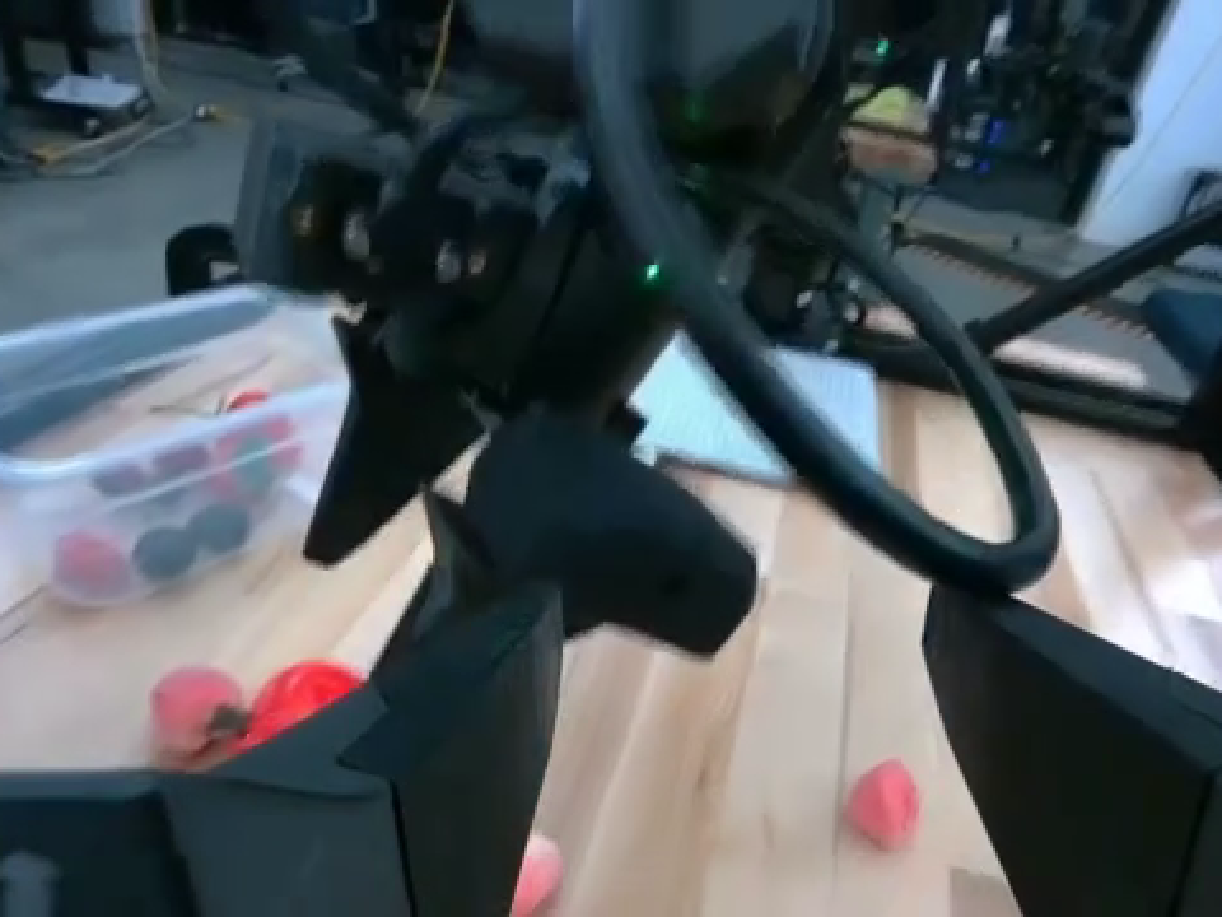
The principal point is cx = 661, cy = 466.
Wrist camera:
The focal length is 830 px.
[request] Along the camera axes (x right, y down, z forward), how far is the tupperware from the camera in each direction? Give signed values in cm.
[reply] (-19.6, 0.5, 33.5)
